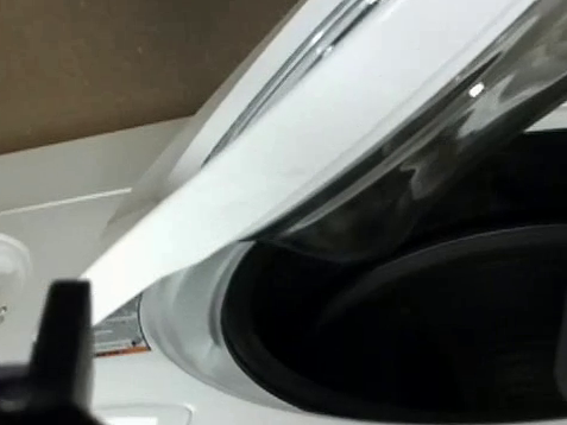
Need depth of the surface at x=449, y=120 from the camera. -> 47.7 cm
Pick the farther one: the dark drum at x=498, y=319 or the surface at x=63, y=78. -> The surface at x=63, y=78
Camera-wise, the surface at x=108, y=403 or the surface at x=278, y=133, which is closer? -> The surface at x=278, y=133
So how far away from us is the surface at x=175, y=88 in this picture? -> 124.8 cm
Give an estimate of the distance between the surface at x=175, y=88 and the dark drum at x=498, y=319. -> 63.9 cm
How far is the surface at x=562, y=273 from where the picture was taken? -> 78.7 cm
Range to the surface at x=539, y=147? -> 79.4 cm
